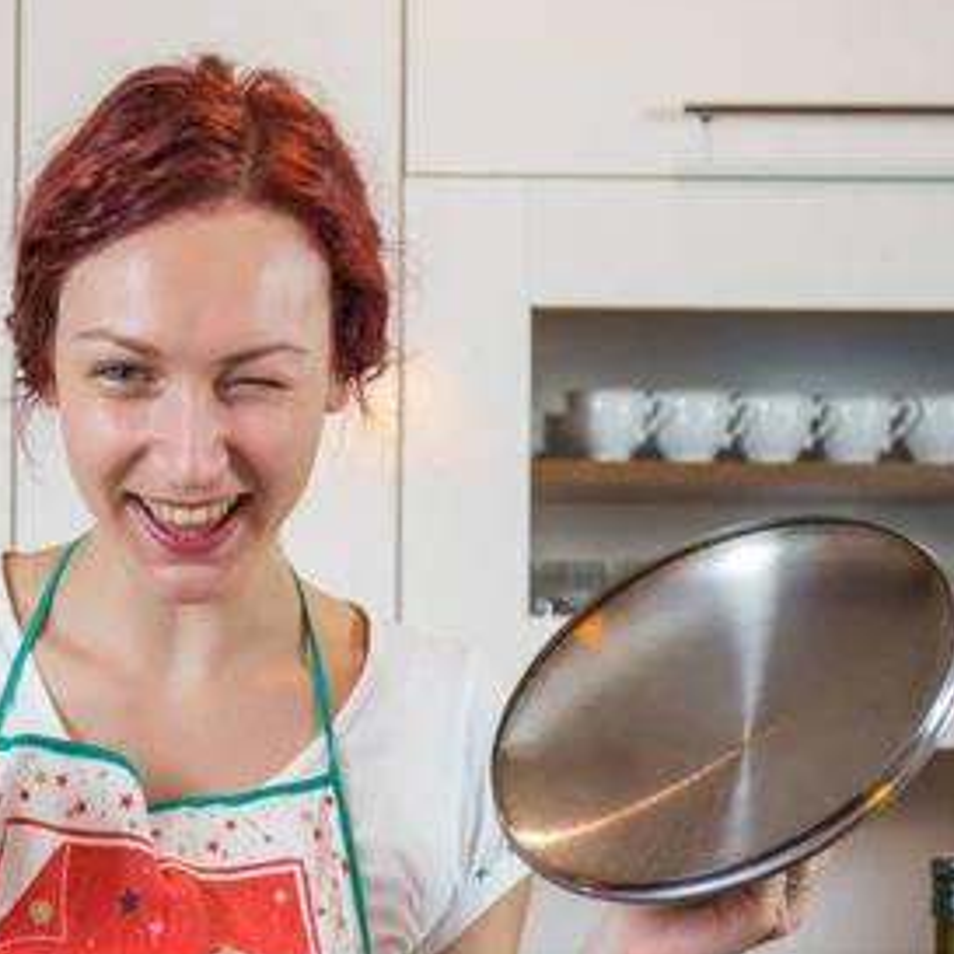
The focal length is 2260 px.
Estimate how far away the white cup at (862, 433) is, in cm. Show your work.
Endpoints: (817, 430), (901, 430)
True span ≈ 8.0 cm
Apparent span = 901 - 817 = 84 px
Depth = focal length · true span / apparent span = 2260 · 8.0 / 84 = 215.2 cm
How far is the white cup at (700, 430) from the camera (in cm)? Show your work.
Endpoints: (651, 423), (735, 423)
True span ≈ 7.8 cm
Apparent span = 735 - 651 = 84 px
Depth = focal length · true span / apparent span = 2260 · 7.8 / 84 = 209.9 cm
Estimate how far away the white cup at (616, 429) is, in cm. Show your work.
Endpoints: (567, 421), (654, 421)
True span ≈ 8.1 cm
Apparent span = 654 - 567 = 87 px
Depth = focal length · true span / apparent span = 2260 · 8.1 / 87 = 210.4 cm
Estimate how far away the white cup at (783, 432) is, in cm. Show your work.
Endpoints: (734, 428), (817, 428)
True span ≈ 7.8 cm
Apparent span = 817 - 734 = 83 px
Depth = focal length · true span / apparent span = 2260 · 7.8 / 83 = 212.4 cm
